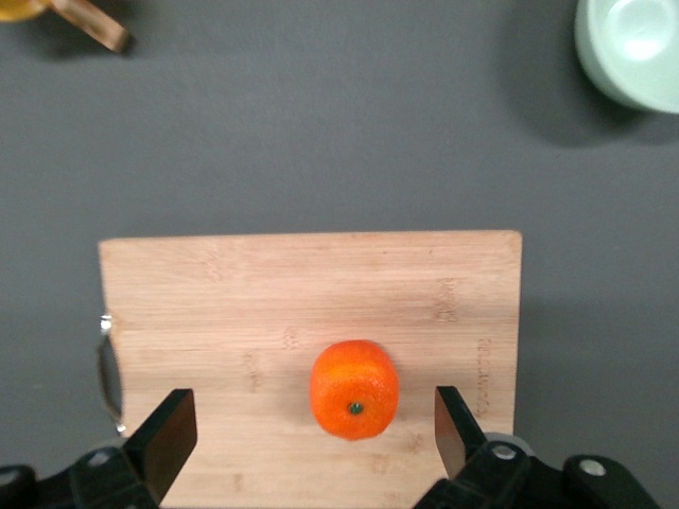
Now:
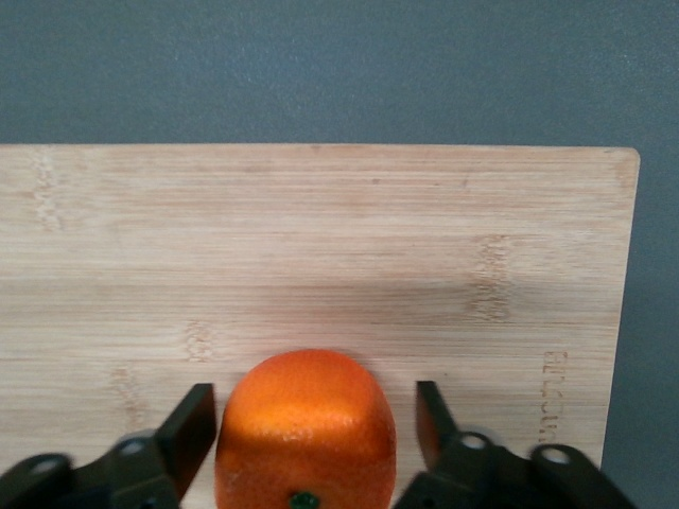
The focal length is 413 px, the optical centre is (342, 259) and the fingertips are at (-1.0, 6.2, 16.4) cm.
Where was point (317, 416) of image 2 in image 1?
[361, 368]
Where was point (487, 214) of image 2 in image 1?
[443, 267]
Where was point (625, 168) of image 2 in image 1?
[513, 242]
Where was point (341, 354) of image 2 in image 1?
[368, 342]
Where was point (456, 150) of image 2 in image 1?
[425, 235]
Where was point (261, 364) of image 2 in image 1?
[328, 347]
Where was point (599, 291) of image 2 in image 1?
[505, 306]
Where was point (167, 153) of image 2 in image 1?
[276, 240]
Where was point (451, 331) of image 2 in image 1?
[427, 329]
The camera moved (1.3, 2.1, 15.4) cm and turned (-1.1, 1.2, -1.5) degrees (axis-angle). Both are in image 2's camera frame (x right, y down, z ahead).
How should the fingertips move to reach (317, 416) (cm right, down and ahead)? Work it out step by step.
In image 1: (361, 368)
Lens distortion: small
With the camera's turn undone = (361, 368) rotated by (1.1, -1.2, 1.5) degrees = (350, 360)
Shift in y = 360 - 416 = -56 px
Pixels from centre = 360 - 259 = 101 px
Depth = (focal length * move down - pixels from centre * move ahead) / shift = (413 * 2.1 - 101 * 15.4) / (-56) = (867.3 - 1555.4) / (-56) = -688.1 / (-56) = 12.3 cm
Right of the camera = (x - centre x) * depth / focal length = (317 - 342) * 12.3 / 413 = -0.7 cm
Down from the camera = (y - centre y) * depth / focal length = (416 - 259) * 12.3 / 413 = 4.7 cm
From the fingertips = (right, down, depth) - fingertips = (-0.7, 4.7, 12.3) - (-1.0, 6.2, 16.4) = (0.3, -1.5, -4.1) cm
Would closing now pinch that exact spot? no
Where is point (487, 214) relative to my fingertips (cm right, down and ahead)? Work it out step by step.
In image 1: (443, 267)
Lens distortion: small
With the camera's turn undone = (443, 267) rotated by (1.1, -1.2, 1.5) degrees = (434, 262)
Shift in x = 434 - 487 = -53 px
Pixels from centre = 434 - 342 = 92 px
Depth = (focal length * move right - pixels from centre * move ahead) / shift = (413 * 1.3 - 92 * 15.4) / (-53) = (536.9 - 1416.8) / (-53) = -879.9 / (-53) = 16.6 cm
Right of the camera = (x - centre x) * depth / focal length = (487 - 342) * 16.6 / 413 = 5.8 cm
Down from the camera = (y - centre y) * depth / focal length = (214 - 259) * 16.6 / 413 = -1.8 cm
From the fingertips = (right, down, depth) - fingertips = (5.8, -1.8, 16.6) - (-1.0, 6.2, 16.4) = (6.8, -8.0, 0.2) cm
Would closing now pinch that exact spot? no
